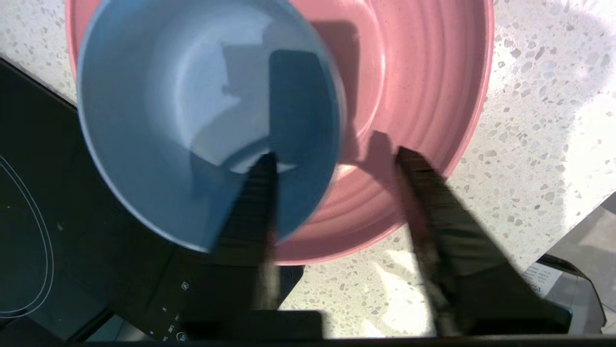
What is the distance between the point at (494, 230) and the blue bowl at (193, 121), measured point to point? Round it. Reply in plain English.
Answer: It's about 7 inches.
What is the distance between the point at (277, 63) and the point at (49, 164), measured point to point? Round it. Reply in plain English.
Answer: It's about 7 inches.
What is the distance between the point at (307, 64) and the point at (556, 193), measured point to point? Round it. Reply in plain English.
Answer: It's about 5 inches.
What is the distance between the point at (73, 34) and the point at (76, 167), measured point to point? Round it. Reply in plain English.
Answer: It's about 4 inches.
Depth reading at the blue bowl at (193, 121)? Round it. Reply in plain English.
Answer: 7 inches or so.
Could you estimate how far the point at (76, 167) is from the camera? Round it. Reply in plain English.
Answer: Estimated at 8 inches.
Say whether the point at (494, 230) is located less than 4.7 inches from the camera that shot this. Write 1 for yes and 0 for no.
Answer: 0
